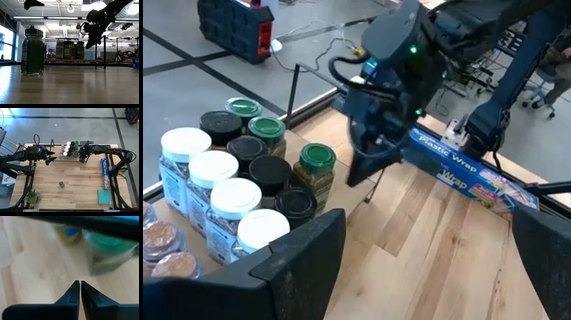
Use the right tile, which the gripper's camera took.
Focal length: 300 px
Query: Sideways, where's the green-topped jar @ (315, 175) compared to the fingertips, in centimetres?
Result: left: 11.1
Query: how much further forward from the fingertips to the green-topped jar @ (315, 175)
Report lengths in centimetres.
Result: 24.0
